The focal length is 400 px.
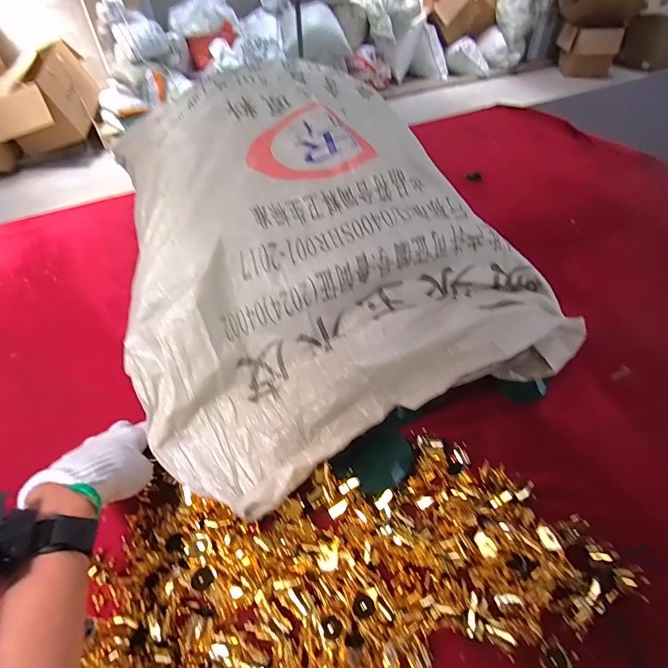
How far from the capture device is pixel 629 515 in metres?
0.46

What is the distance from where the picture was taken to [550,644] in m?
0.34

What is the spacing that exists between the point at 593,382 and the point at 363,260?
0.36 meters

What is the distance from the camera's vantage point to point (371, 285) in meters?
0.50

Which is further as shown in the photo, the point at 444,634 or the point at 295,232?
the point at 295,232

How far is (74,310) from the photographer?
74.6 cm

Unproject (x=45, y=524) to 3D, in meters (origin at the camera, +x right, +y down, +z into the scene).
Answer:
(-0.212, 0.141, 0.290)

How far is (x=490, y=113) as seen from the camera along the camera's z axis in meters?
1.32

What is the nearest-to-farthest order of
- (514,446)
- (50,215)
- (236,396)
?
(236,396) < (514,446) < (50,215)

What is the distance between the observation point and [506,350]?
45.0cm

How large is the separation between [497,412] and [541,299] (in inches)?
6.46

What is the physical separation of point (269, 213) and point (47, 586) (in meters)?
0.41

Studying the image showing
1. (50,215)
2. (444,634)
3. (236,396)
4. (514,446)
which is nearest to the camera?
(444,634)

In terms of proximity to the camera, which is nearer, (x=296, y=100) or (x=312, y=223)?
(x=312, y=223)

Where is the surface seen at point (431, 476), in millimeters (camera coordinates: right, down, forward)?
(114, 167, 462)

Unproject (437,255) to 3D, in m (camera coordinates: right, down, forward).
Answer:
(0.126, -0.096, 0.492)

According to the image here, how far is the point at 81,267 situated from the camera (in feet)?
2.76

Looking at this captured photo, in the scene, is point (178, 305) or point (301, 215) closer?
point (178, 305)

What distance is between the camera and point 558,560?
38.5 cm

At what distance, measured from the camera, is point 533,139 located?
1.08 meters

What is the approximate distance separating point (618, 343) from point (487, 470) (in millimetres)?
322

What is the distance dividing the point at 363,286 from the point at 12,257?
840mm

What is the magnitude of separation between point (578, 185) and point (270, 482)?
3.058ft
